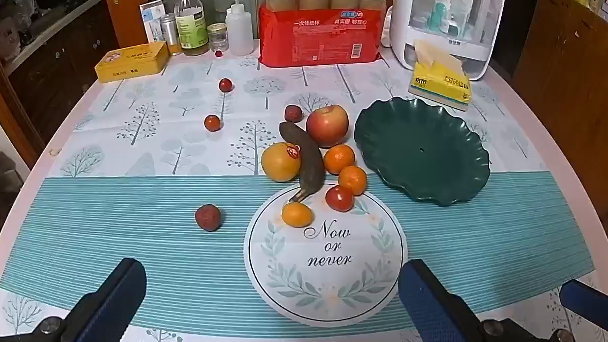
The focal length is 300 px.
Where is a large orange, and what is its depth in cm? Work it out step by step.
Position in the image: (280, 162)
Endpoints: (260, 162), (300, 162)
Apparent span = 300 − 260 = 40 px
Real span ≈ 5.4 cm
Depth = focal length × real span ÷ apparent span = 300 × 5.4 ÷ 40 = 40.5 cm
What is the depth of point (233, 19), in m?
0.644
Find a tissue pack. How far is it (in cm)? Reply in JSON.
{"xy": [440, 79], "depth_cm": 52.5}
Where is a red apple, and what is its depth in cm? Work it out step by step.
Position in the image: (327, 125)
Endpoints: (310, 135), (348, 116)
Apparent span = √((348 − 310)² + (135 − 116)²) = 42 px
Real span ≈ 6.6 cm
Depth = focal length × real span ÷ apparent span = 300 × 6.6 ÷ 42 = 47.1 cm
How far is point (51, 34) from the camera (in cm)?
119.7
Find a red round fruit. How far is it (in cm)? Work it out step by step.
Position in the image: (339, 197)
Endpoints: (325, 194), (353, 203)
Apparent span = √((353 − 325)² + (203 − 194)²) = 29 px
Real span ≈ 3.9 cm
Depth = focal length × real span ÷ apparent span = 300 × 3.9 ÷ 29 = 40.3 cm
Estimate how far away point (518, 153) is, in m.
0.452
